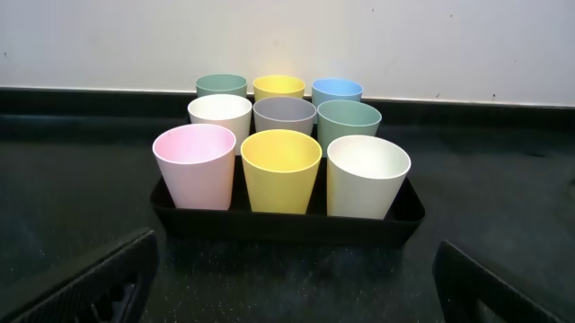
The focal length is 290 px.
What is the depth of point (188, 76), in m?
0.468
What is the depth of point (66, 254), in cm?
26.7
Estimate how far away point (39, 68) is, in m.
0.454
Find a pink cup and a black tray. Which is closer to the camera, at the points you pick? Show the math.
Pink cup: pixel (194, 165), depth ≈ 24.7 cm
Black tray: pixel (405, 213), depth ≈ 30.5 cm
Depths: 24.7 < 30.5
Answer: pink cup
